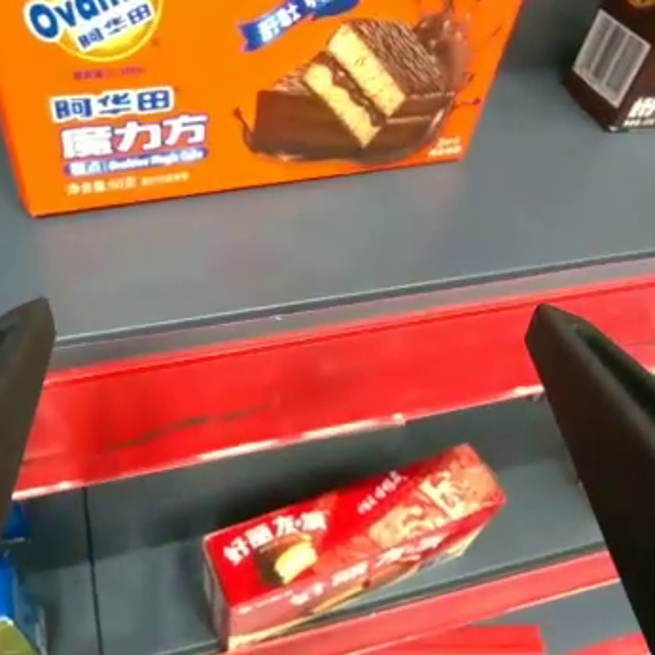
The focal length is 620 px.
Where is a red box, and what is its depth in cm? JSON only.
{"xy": [351, 540], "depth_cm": 47.0}
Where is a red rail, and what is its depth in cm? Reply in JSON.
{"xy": [273, 379], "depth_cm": 20.8}
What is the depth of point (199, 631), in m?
0.522
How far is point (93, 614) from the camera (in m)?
0.526
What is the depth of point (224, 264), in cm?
21.9
